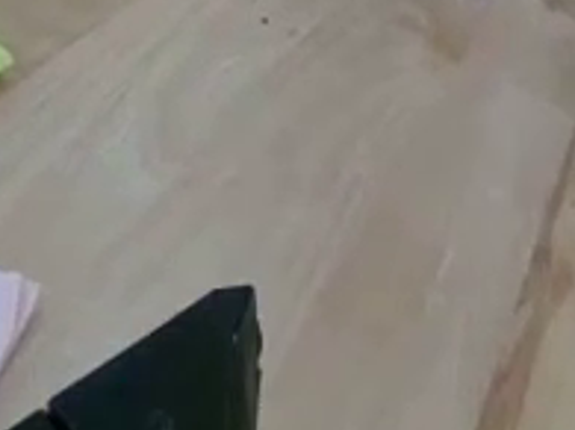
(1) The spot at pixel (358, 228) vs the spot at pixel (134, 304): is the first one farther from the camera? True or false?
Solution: True.
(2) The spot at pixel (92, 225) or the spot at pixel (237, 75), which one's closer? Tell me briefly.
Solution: The nearer one is the spot at pixel (92, 225).
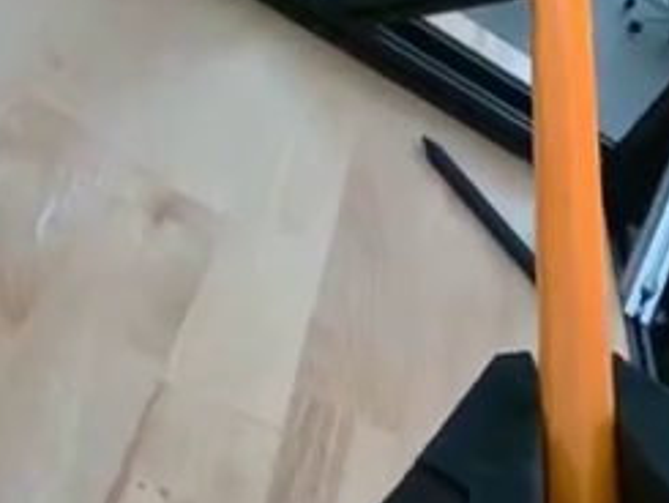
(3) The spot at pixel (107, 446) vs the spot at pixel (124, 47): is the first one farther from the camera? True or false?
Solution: False.
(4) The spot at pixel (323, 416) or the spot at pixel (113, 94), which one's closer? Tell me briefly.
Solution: The nearer one is the spot at pixel (323, 416).
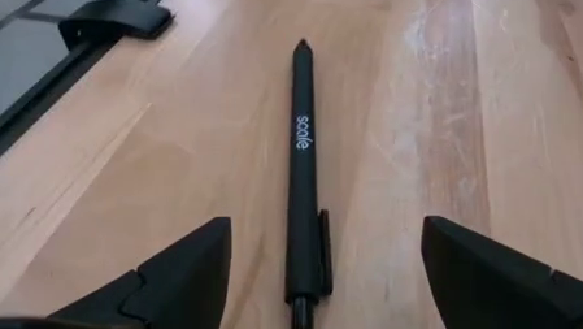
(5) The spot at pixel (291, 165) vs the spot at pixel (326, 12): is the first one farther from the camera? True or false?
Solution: False.
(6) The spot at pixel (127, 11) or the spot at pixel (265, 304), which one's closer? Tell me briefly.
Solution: The nearer one is the spot at pixel (265, 304).
